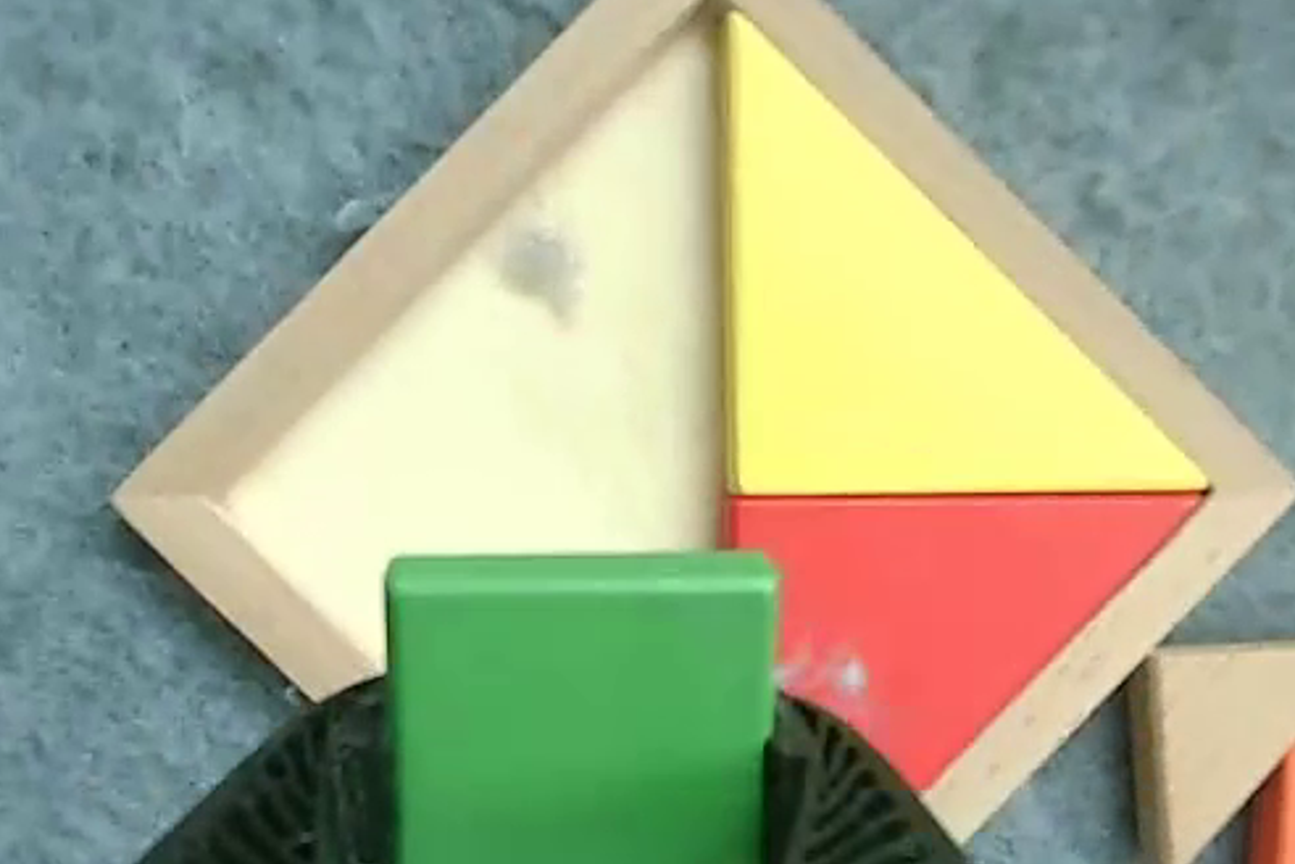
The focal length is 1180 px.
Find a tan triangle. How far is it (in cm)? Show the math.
Pixel: (1217, 746)
Edge pixels: (1146, 659), (1272, 767)
Size in the image = √((1272 - 1146)² + (767 - 659)²) = 166 px
Actual size ≈ 2.4 cm
Depth = focal length × actual size / size in the image = 1180 × 2.4 / 166 = 17.1 cm
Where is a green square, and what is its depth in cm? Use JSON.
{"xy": [580, 736], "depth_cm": 10.8}
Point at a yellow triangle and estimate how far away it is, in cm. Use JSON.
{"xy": [896, 312], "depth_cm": 16.8}
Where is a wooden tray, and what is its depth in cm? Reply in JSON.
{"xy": [409, 209], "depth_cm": 16.5}
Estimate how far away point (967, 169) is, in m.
0.169
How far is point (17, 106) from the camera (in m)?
0.173
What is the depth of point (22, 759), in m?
0.173
